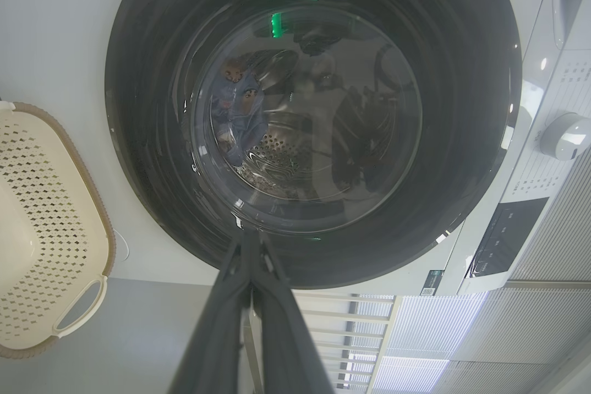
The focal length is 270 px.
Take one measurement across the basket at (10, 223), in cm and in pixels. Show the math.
Real size: about 29.5 cm
Opposite edges: (10, 103), (10, 357)
Size in the image = 357 - 103 = 254 px
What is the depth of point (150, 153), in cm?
35.2
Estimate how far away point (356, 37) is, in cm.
29.5
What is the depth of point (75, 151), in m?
0.394
